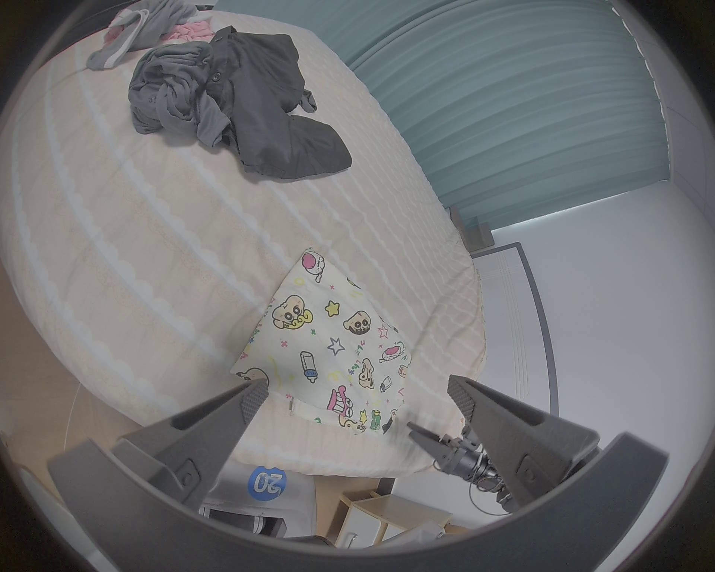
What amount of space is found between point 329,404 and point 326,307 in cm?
12.7

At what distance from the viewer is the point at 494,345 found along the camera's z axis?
94.0cm

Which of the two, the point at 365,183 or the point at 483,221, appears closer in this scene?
the point at 365,183

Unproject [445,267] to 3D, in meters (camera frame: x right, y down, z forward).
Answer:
(0.413, -0.086, 0.851)

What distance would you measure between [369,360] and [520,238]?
5.564 feet

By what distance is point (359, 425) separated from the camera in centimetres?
24.6

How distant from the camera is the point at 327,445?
24.6cm

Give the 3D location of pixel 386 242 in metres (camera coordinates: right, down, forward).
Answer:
(0.077, -0.115, 0.495)

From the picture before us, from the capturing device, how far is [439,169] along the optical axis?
4.347 ft

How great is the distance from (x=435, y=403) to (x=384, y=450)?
27.9 cm

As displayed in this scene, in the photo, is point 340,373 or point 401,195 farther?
point 401,195

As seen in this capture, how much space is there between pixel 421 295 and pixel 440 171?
129.4 cm

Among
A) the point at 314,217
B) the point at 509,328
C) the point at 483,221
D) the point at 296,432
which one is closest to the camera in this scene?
the point at 296,432

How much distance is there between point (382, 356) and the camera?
326 millimetres

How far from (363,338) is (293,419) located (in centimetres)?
15.6

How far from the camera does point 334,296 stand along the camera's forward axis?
275 mm

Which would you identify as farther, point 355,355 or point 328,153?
point 328,153

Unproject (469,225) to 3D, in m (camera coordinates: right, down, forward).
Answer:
(1.051, -0.577, 1.617)

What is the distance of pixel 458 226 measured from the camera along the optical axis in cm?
144.7

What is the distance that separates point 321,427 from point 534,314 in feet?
4.139

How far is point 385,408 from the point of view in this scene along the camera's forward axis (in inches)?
12.84

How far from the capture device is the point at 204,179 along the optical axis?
194 mm

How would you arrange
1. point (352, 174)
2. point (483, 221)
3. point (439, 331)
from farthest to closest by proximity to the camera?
point (483, 221)
point (439, 331)
point (352, 174)
